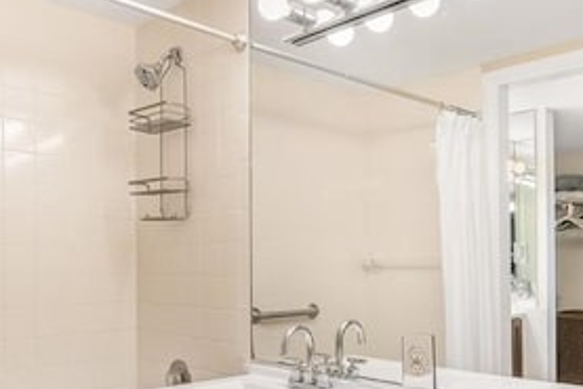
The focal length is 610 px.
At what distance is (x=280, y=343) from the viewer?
2.03m

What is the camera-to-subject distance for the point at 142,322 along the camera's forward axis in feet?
8.51

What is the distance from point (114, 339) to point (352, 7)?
5.35 feet

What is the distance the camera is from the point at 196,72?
2417 mm

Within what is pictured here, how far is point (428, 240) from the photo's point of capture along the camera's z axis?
5.48ft

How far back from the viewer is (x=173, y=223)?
246cm

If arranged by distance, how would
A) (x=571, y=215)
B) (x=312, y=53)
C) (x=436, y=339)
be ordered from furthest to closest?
(x=312, y=53), (x=436, y=339), (x=571, y=215)

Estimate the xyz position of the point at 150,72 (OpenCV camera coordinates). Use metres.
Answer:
(-0.56, -0.47, 2.52)

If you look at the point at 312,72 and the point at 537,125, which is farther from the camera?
the point at 312,72

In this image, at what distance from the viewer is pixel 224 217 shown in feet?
7.34

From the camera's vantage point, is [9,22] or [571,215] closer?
[571,215]

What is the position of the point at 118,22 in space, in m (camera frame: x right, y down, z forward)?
(-0.73, -0.72, 2.70)

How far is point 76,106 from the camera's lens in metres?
2.53

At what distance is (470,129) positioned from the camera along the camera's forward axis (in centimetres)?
157

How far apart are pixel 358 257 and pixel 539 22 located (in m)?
0.79

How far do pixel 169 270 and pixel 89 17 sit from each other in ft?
3.56

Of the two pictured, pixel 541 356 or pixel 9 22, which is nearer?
pixel 541 356

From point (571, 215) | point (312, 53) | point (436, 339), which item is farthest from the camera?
point (312, 53)

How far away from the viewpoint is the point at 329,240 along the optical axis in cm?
197

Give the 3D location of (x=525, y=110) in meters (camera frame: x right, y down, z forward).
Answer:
(0.55, -0.19, 1.46)

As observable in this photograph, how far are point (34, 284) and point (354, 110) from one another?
140 centimetres

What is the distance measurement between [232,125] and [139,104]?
0.66m

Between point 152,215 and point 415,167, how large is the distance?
4.23 feet
